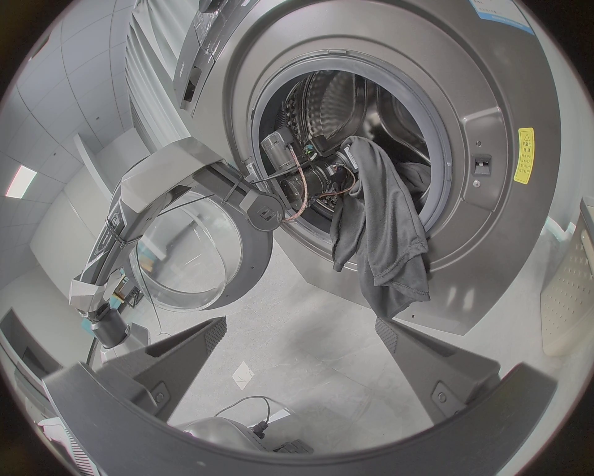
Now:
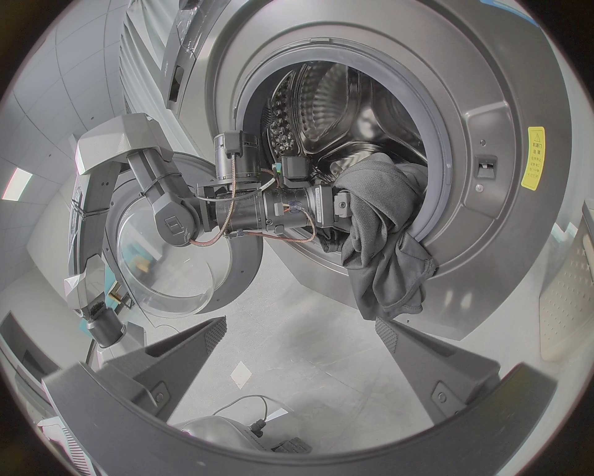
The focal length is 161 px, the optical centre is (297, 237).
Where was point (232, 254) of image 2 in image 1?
[243, 250]
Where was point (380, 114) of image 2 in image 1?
[385, 118]
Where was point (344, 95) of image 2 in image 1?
[351, 99]
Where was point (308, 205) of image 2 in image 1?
moved
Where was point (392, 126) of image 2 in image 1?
[397, 129]
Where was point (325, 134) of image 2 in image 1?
[333, 135]
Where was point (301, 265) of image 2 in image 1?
[309, 262]
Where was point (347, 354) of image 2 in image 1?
[353, 350]
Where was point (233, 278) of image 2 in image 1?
[243, 274]
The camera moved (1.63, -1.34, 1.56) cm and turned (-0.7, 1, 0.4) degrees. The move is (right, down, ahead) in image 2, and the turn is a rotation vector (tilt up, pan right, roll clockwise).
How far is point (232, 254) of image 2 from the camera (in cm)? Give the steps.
In image 1: (243, 250)
Lens distortion: small
With the camera's turn undone = (243, 250) rotated by (0.7, -1, -0.4) degrees = (240, 248)
Parallax in x = 240 − 232 = 8 px, too small to triangulate
Depth ≈ 38.1 cm
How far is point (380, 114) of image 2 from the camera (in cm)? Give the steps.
In image 1: (385, 118)
Lens distortion: too large to triangulate
Depth ≈ 29.6 cm
